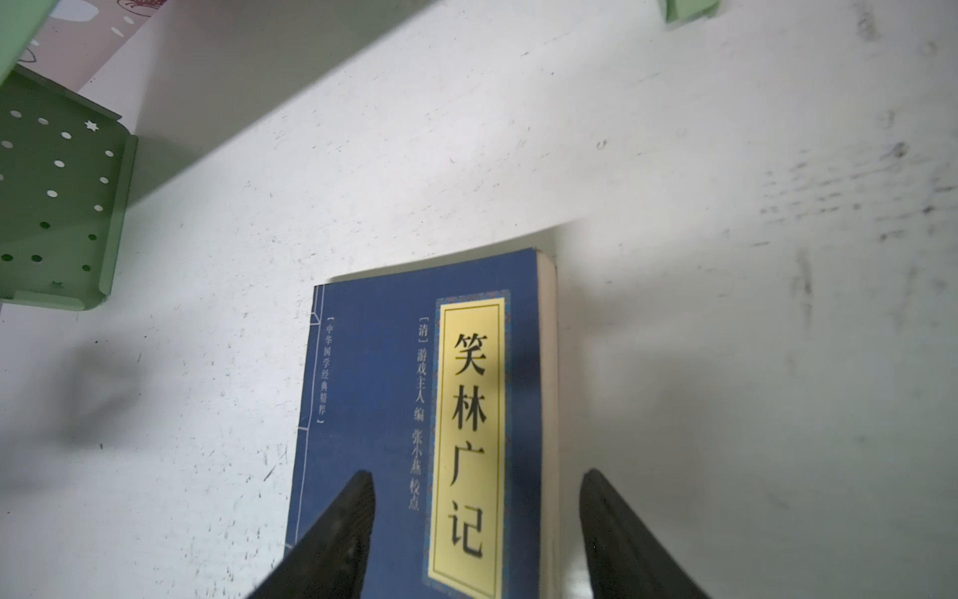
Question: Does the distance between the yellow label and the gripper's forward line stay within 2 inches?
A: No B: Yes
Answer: B

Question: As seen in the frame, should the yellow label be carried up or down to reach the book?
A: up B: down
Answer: A

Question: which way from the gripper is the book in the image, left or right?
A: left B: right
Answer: A

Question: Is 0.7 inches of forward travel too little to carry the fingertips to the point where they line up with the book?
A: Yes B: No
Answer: A

